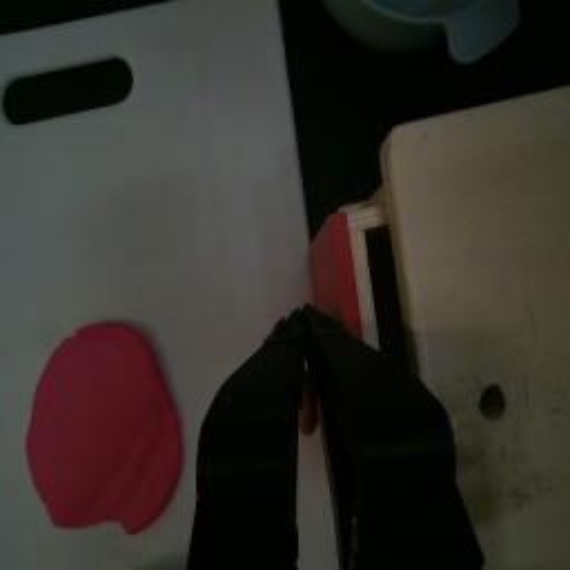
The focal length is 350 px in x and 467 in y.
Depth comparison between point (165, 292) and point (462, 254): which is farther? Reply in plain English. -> Point (165, 292) is the farther one.
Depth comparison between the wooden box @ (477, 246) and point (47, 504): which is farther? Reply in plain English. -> Point (47, 504) is the farther one.
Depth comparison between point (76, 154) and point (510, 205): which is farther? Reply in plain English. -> Point (76, 154) is the farther one.
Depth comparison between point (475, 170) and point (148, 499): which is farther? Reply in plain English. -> Point (148, 499) is the farther one.
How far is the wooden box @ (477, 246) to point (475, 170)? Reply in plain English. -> It's about 0.018 m.
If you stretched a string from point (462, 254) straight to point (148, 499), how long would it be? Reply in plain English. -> 0.188 m or so.
